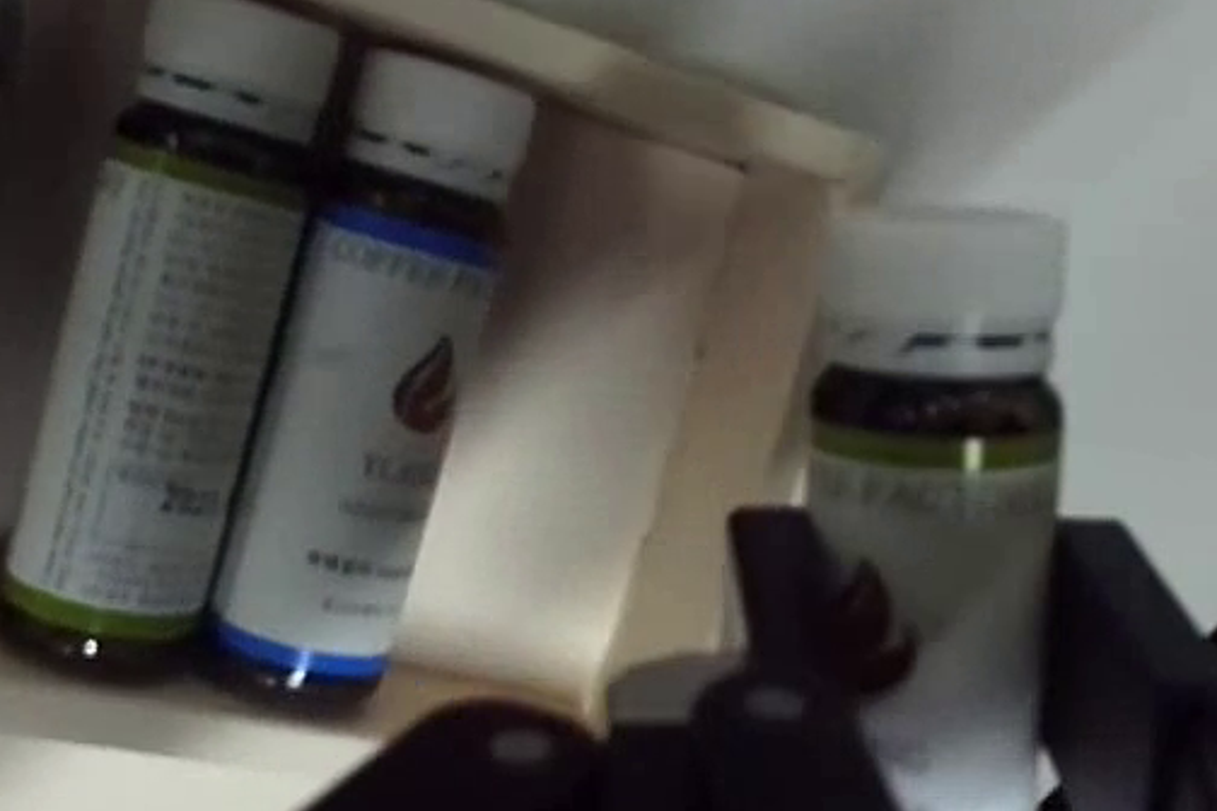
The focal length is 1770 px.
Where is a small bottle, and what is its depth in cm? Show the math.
Location: (194, 228)
Opposite edges: (80, 668), (254, 3)
Size in pixels = sqrt((254 - 80)^2 + (668 - 3)^2) = 687 px
Real size: about 8.0 cm
Distance from the camera = focal length * real size / size in pixels = 1770 * 8.0 / 687 = 20.6 cm
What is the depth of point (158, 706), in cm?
21.0
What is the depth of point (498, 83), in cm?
21.3
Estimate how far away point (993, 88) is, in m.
0.263
